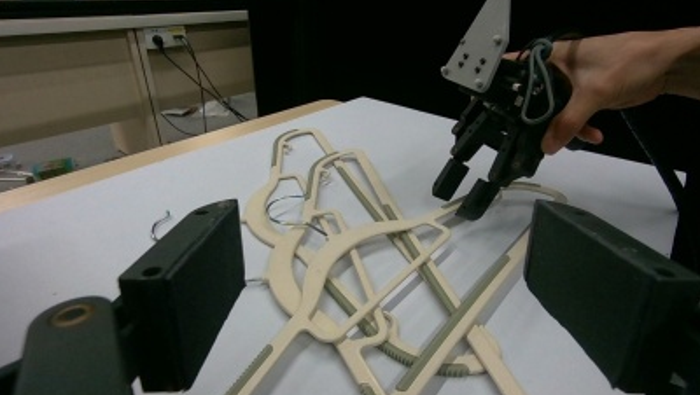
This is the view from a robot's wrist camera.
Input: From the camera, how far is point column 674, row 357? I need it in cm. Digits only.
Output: 6.6
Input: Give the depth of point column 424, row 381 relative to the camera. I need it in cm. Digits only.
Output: 21.9
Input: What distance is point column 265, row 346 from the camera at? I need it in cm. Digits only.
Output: 23.6
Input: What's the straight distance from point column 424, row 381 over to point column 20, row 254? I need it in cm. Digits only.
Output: 33.2
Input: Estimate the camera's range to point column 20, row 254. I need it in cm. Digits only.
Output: 31.2
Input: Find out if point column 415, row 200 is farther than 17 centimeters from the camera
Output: Yes.
